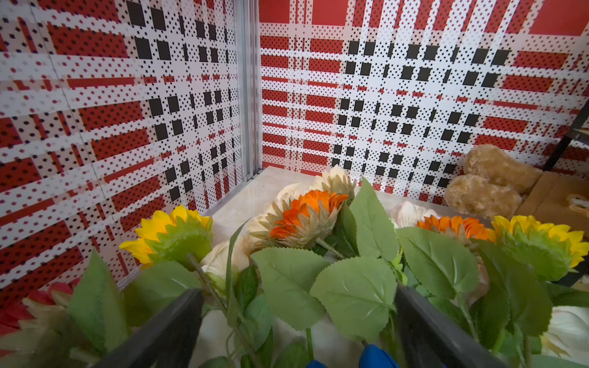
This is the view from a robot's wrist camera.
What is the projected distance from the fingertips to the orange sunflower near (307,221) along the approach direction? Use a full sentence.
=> The gripper's remaining advance to be level with the orange sunflower near (307,221) is 12.4 cm.
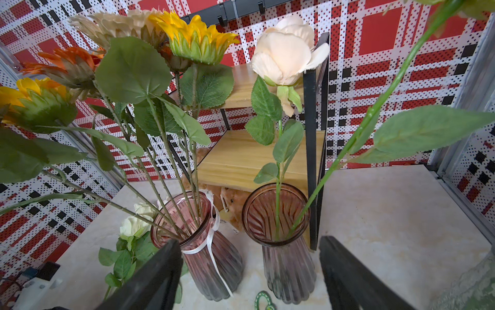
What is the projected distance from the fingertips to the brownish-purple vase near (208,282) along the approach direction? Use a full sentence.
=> The gripper's remaining advance to be level with the brownish-purple vase near (208,282) is 12.5 cm.
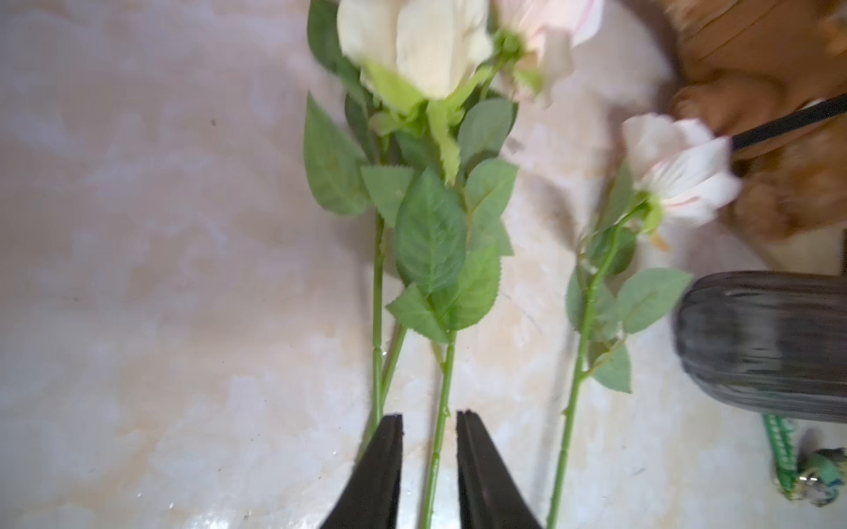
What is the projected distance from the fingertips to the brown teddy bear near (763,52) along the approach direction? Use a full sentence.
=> The gripper's remaining advance to be level with the brown teddy bear near (763,52) is 19.6 cm.
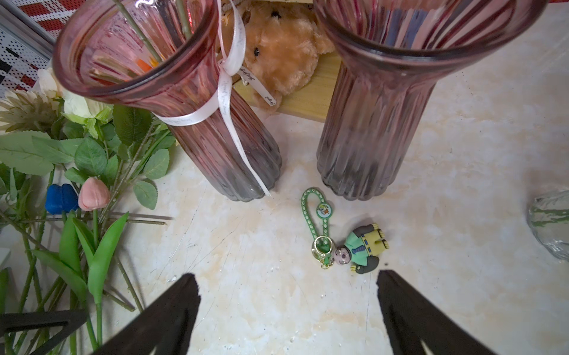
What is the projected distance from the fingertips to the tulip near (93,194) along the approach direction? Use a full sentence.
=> The gripper's remaining advance to be level with the tulip near (93,194) is 18.2 cm.
